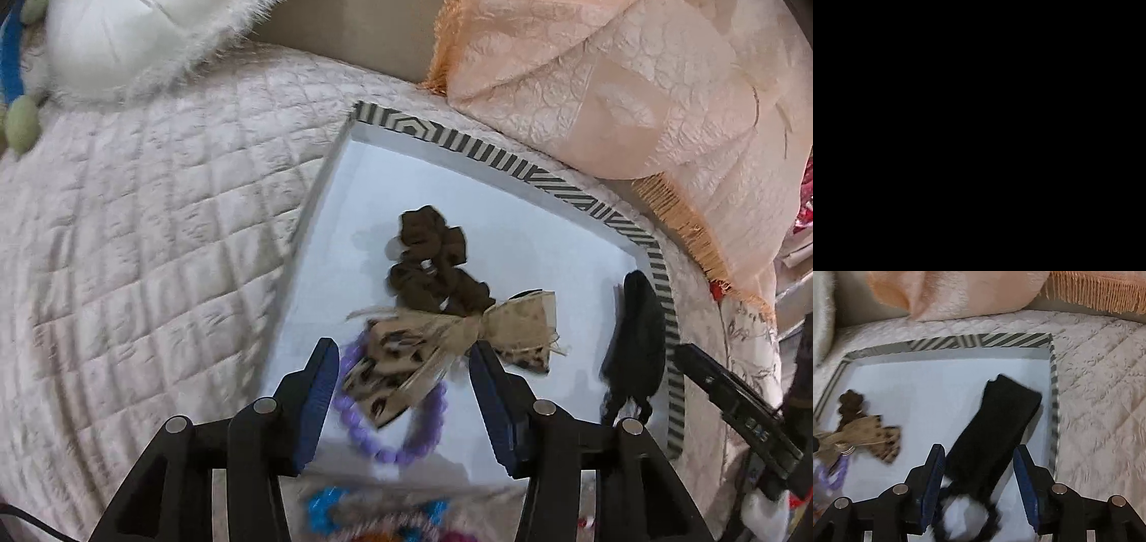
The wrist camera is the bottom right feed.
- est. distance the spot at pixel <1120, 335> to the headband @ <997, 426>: 8.4 inches.
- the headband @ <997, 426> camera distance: 6.2 inches.
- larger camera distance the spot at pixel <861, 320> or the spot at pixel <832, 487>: The spot at pixel <861, 320>.
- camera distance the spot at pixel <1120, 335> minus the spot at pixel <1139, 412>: 2.1 inches.
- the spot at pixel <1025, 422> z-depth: 6.3 inches.
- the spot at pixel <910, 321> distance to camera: 14.2 inches.
